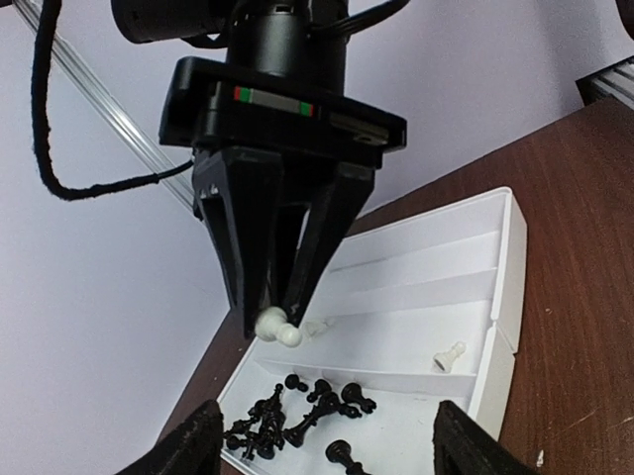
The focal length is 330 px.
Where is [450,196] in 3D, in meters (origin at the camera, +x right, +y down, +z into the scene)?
(0.152, -0.062, 0.386)

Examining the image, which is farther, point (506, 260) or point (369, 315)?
point (369, 315)

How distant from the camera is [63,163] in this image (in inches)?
19.09

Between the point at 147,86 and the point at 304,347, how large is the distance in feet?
1.850

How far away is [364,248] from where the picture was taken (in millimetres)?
386

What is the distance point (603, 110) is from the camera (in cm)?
27.1

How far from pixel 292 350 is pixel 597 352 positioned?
0.990ft

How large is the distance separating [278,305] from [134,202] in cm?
57.4

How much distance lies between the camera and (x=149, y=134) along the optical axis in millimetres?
616

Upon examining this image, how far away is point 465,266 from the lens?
27.6cm

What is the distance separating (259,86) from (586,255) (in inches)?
9.36

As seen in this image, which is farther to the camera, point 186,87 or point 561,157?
point 561,157

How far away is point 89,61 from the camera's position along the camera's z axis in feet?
1.724

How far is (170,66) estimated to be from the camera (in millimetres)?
494

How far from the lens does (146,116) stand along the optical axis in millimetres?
586

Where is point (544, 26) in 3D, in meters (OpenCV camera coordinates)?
(0.279, -0.282, 0.298)

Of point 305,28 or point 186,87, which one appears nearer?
point 186,87
